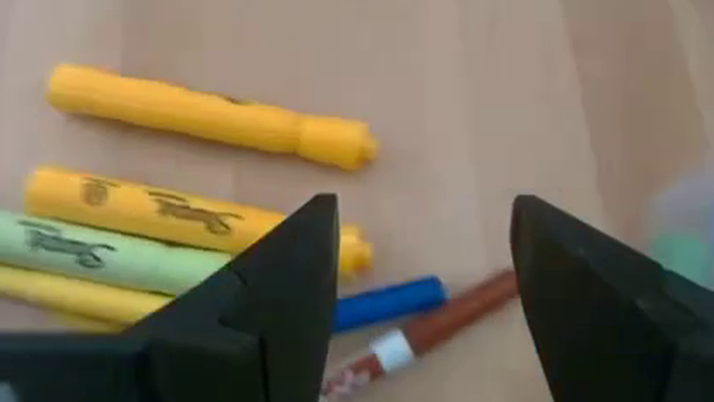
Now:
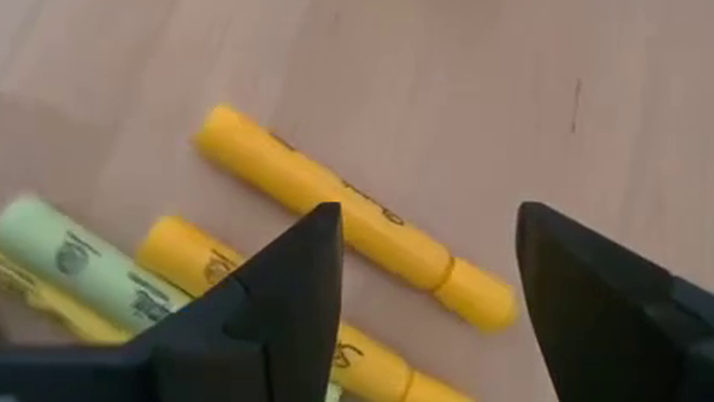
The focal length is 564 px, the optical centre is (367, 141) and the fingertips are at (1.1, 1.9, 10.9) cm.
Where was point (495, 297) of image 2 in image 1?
[347, 137]
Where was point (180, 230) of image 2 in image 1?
[54, 174]
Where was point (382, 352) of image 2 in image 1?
[263, 214]
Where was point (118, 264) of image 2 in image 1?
[7, 217]
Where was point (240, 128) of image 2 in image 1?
[82, 78]
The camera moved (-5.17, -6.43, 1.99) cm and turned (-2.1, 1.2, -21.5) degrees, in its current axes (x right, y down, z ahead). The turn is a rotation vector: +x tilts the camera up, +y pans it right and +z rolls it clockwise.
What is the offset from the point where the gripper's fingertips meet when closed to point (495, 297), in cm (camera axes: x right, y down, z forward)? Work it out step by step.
Same point in image 1: (347, 137)
Lens distortion: small
With the camera's turn undone = (347, 137) rotated by (2.1, -1.2, 21.5) degrees = (342, 108)
Shift in y = 108 - 297 = -189 px
Pixels from centre = 108 - 141 = -33 px
Depth = (focal length · move down - pixels from centre · move ahead) / shift = (564 · (-6.43) - (-33) · 1.99) / (-189) = (-3626.52 - (-65.67)) / (-189) = -3560.85 / (-189) = 18.8 cm
Right of the camera = (x - centre x) · depth / focal length = (495 - 367) · 18.8 / 564 = 4.3 cm
Down from the camera = (y - centre y) · depth / focal length = (297 - 141) · 18.8 / 564 = 5.2 cm
From the fingertips = (right, down, depth) - fingertips = (4.3, 5.2, 18.8) - (1.1, 1.9, 10.9) = (3.2, 3.3, 7.9) cm
Is that point where the fingertips would close? no
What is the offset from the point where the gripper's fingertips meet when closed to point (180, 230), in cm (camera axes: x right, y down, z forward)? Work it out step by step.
Same point in image 1: (54, 174)
Lens distortion: small
With the camera's turn undone = (54, 174) rotated by (2.1, -1.2, 21.5) degrees = (52, 33)
Shift in y = 33 - 230 = -197 px
Pixels from centre = 33 - 141 = -108 px
Depth = (focal length · move down - pixels from centre · move ahead) / shift = (564 · (-6.43) - (-108) · 1.99) / (-197) = (-3626.52 - (-214.92)) / (-197) = -3411.6 / (-197) = 17.3 cm
Right of the camera = (x - centre x) · depth / focal length = (180 - 367) · 17.3 / 564 = -5.7 cm
Down from the camera = (y - centre y) · depth / focal length = (230 - 141) · 17.3 / 564 = 2.7 cm
From the fingertips = (right, down, depth) - fingertips = (-5.7, 2.7, 17.3) - (1.1, 1.9, 10.9) = (-6.8, 0.8, 6.4) cm
Is that point where the fingertips would close? no
